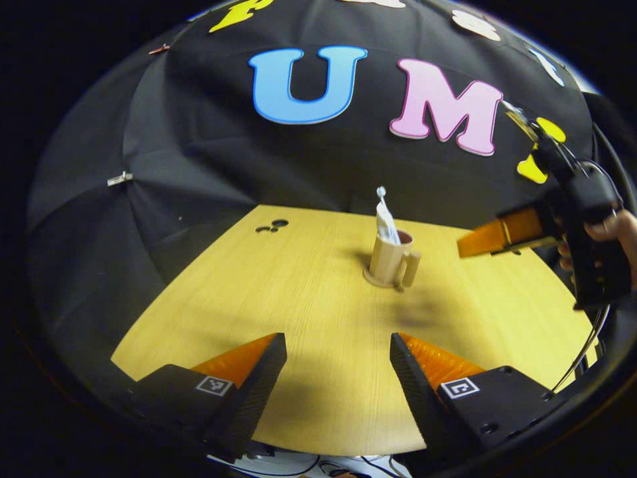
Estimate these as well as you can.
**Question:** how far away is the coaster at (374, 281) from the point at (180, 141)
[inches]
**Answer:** Around 30.6 inches.

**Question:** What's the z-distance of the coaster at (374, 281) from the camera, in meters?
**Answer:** Somewhere near 0.427 meters.

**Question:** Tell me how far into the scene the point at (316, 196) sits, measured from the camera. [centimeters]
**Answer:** The point at (316, 196) sits about 73.9 centimeters away.

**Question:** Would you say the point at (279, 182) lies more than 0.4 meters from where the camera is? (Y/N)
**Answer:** Y

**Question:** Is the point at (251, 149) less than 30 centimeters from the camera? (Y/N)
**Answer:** N

